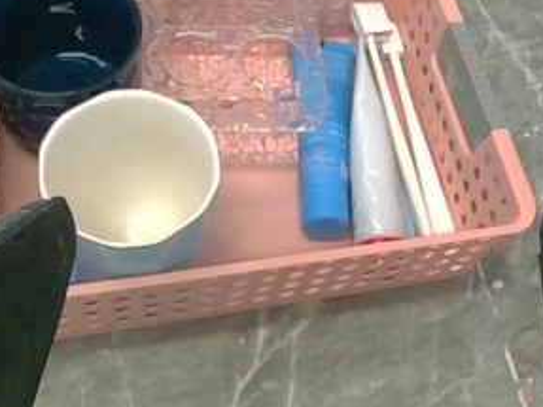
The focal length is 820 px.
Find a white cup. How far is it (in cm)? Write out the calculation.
Location: (129, 186)
Endpoints: (119, 89), (142, 274)
Size in pixels = sqrt((142 - 119)**2 + (274 - 89)**2) = 186 px
Actual size ~ 9.0 cm
Depth = focal length * actual size / size in pixels = 820 * 9.0 / 186 = 39.7 cm
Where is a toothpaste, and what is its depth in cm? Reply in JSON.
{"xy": [326, 141], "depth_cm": 50.7}
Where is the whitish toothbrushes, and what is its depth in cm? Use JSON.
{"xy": [390, 122], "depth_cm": 52.7}
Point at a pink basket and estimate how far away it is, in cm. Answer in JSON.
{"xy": [492, 163], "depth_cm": 47.2}
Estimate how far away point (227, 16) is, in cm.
52.6
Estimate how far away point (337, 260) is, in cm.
42.0
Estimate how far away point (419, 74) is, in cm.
54.6
